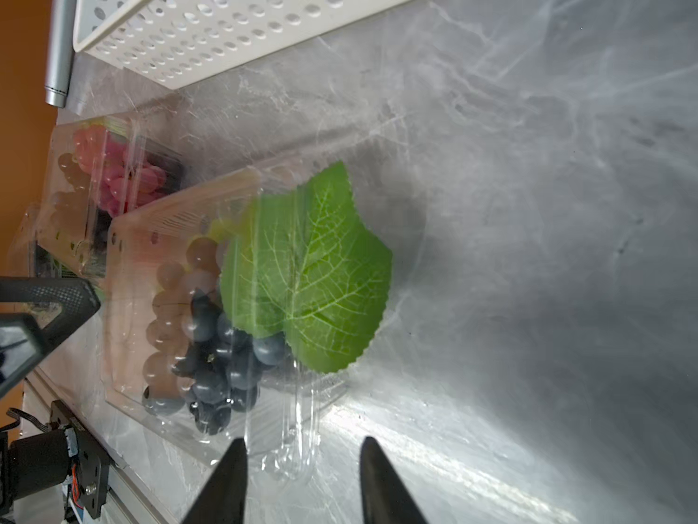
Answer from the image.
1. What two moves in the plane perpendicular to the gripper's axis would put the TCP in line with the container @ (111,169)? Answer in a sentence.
To line the gripper up with the container @ (111,169) in its own frame, it should move 15.6 cm to the left and 4.5 cm up.
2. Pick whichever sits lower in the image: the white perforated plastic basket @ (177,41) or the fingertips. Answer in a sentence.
In the image, the fingertips appear lower than the white perforated plastic basket @ (177,41).
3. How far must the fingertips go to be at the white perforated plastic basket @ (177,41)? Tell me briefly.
Approximately 26.5 cm.
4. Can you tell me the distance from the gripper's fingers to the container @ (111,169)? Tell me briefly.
25.7 cm away.
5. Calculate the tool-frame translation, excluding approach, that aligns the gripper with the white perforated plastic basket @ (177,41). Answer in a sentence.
You'd move 9.4 cm to the left and 12.7 cm up.
